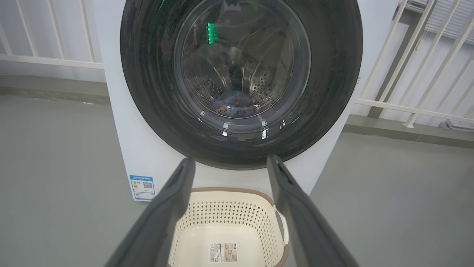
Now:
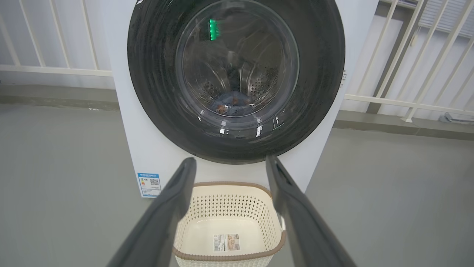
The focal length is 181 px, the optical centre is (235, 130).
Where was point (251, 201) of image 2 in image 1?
[251, 209]
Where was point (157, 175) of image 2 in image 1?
[150, 179]
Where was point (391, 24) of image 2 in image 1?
[398, 27]
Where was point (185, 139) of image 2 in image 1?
[182, 141]
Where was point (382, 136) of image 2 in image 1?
[383, 141]
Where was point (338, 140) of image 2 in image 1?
[339, 144]
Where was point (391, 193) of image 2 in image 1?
[394, 202]
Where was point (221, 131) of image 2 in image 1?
[223, 134]
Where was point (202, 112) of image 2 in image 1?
[202, 113]
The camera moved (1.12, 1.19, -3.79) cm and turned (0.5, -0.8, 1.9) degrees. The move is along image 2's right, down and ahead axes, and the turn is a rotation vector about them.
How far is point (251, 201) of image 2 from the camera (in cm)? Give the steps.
In image 1: (251, 209)
Lens distortion: small
Without the rotation = (251, 209) rotated by (-0.5, 0.8, -1.9) degrees = (256, 210)
Shift in y = 210 - 201 = 9 px, too small to triangulate
Estimated depth: about 57.8 cm
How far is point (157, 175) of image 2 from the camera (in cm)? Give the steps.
In image 1: (150, 179)
Lens distortion: small
Without the rotation = (150, 179) rotated by (-0.5, 0.8, -1.9) degrees = (155, 183)
Shift in y = 183 - 175 = 8 px, too small to triangulate
Estimated depth: about 57.2 cm
